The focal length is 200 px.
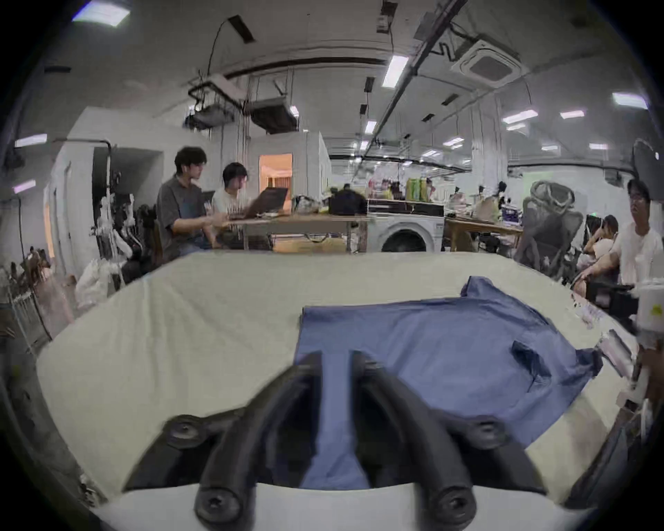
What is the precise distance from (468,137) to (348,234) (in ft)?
23.974

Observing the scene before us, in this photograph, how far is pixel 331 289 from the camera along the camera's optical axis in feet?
1.906

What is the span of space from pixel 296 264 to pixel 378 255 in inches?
15.96

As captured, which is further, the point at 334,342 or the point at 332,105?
the point at 332,105

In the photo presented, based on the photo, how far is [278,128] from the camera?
4.798m

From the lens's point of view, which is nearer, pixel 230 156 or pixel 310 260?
pixel 310 260

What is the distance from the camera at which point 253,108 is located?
3677 mm

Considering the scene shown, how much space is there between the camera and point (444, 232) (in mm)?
1310

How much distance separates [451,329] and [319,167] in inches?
245.32

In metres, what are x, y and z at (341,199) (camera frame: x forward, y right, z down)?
(1.229, 0.061, -0.433)

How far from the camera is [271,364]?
0.298 meters

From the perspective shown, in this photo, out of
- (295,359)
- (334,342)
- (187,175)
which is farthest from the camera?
(187,175)

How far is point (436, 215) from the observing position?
1260 millimetres

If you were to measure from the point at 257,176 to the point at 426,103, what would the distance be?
695.2 centimetres

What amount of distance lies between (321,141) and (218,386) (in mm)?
6985

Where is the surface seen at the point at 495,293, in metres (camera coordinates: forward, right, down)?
(0.455, 0.486, 0.083)

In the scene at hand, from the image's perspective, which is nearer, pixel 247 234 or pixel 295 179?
pixel 247 234

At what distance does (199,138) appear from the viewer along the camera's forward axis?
3917mm

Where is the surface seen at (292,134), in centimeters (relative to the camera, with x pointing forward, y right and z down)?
(520.4, -126.3, -413.1)

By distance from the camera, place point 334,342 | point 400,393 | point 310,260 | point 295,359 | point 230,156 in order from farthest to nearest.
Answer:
point 230,156, point 310,260, point 334,342, point 295,359, point 400,393

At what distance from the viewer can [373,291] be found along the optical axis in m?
0.566

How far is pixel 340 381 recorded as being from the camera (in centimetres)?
27.0

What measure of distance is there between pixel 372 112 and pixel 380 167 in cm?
234.9
